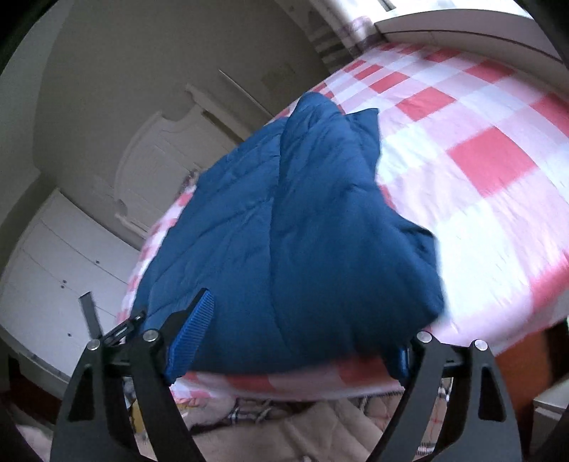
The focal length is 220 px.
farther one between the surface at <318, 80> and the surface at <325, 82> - the surface at <318, 80>
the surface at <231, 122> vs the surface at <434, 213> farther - the surface at <231, 122>
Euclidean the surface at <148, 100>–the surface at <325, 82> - 127.1 centimetres
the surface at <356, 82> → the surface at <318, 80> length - 92.4 centimetres
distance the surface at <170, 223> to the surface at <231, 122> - 82.9 centimetres
